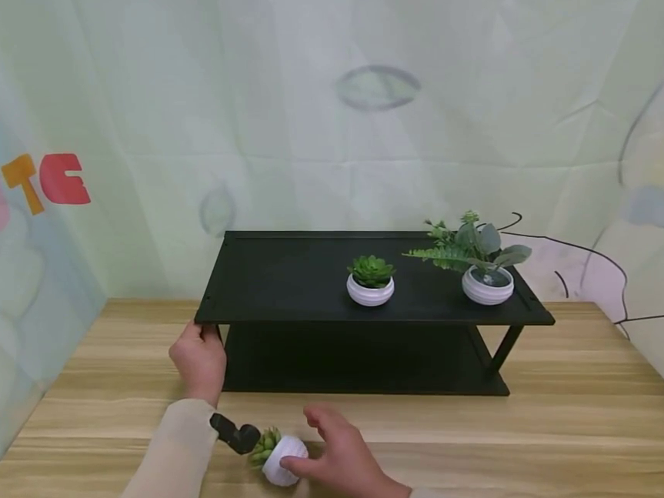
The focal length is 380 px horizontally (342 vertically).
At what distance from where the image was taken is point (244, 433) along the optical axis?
0.43 m

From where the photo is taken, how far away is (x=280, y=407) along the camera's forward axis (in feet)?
1.91

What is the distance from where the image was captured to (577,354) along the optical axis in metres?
0.70

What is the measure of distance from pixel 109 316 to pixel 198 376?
37.6cm

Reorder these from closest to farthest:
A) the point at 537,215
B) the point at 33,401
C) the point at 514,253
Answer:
the point at 514,253, the point at 33,401, the point at 537,215

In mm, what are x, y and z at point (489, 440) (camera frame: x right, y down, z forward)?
(218, 295, 554)

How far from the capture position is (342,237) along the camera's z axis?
0.64m

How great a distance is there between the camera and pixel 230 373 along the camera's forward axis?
0.66m

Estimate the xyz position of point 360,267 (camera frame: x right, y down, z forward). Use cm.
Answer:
(3.6, 2.7, 50.4)

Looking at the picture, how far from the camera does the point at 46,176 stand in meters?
0.55

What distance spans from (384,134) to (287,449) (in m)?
0.50

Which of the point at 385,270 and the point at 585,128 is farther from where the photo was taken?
the point at 585,128

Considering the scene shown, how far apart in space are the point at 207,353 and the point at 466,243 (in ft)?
1.22

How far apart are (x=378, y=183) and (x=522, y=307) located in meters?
0.28

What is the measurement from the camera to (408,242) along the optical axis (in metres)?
0.64

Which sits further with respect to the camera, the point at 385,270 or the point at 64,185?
the point at 64,185

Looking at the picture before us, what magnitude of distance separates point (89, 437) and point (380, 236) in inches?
21.70

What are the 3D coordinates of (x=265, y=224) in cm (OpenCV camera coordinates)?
(-11.5, -4.8, 64.3)

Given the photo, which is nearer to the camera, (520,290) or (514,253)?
(514,253)

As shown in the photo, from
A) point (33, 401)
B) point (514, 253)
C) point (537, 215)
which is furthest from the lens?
point (537, 215)

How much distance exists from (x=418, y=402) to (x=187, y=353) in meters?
0.37

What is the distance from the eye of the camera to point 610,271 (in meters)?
0.74

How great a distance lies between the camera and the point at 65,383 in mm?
579
